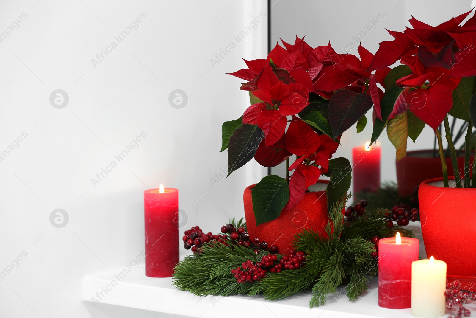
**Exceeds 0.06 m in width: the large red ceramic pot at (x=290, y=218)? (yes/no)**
yes

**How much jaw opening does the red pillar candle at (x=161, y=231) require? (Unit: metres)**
0.057 m, roughly.

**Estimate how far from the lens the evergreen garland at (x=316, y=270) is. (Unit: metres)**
That's 0.963 m.

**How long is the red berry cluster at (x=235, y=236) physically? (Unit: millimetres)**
167 mm.

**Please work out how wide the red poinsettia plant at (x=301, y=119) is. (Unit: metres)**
Looks like 0.237 m.

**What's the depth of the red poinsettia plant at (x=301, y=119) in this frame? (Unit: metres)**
Somewhere near 0.984 m.

